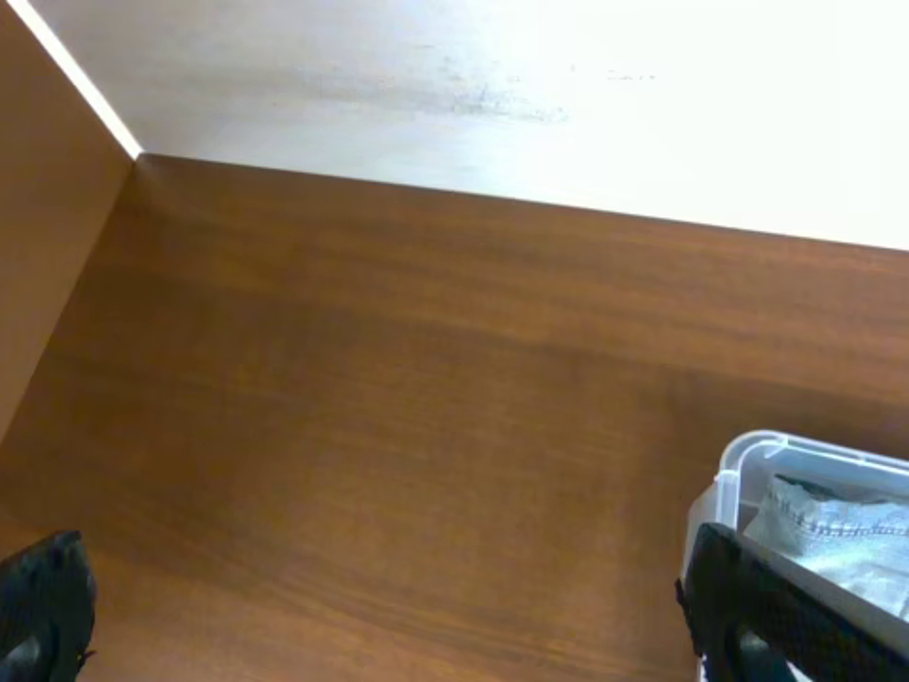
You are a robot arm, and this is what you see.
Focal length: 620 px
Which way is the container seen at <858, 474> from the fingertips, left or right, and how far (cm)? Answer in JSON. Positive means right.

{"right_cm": 28.3}

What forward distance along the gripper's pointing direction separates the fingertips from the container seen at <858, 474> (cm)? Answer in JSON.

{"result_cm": 23.0}

